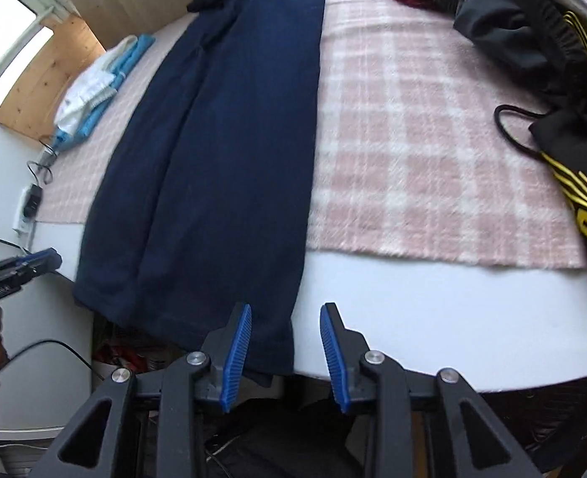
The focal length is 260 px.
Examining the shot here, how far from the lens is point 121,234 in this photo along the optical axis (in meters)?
0.21

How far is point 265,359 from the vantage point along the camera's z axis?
146mm

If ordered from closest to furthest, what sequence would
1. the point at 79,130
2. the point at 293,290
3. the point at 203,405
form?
the point at 203,405
the point at 293,290
the point at 79,130

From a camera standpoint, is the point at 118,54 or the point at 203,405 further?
the point at 118,54

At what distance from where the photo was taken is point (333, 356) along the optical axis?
85 millimetres

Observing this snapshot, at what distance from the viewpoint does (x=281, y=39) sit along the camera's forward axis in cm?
21.2

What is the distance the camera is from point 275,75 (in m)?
0.20

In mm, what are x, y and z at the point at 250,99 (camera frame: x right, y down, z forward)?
(-36, -121, 200)

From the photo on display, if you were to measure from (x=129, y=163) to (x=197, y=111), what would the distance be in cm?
9.7

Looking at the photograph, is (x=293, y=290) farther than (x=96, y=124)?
No

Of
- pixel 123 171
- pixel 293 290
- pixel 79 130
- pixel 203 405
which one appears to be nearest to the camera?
pixel 203 405

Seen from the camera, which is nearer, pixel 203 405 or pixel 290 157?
pixel 203 405

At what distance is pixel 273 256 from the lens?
160mm

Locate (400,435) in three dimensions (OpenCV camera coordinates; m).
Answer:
(0.026, 0.046, 0.044)

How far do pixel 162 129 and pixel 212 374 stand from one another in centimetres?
25.3

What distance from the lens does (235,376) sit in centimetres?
7.7

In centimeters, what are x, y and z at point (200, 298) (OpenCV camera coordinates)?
(-6.6, 4.2, 17.1)

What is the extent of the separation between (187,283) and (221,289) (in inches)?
1.21

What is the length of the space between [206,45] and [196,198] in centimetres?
23.0

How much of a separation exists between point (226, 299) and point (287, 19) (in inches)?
11.88

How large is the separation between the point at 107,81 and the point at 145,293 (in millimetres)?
459

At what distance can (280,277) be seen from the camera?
0.16m

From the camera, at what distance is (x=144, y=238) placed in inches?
7.98
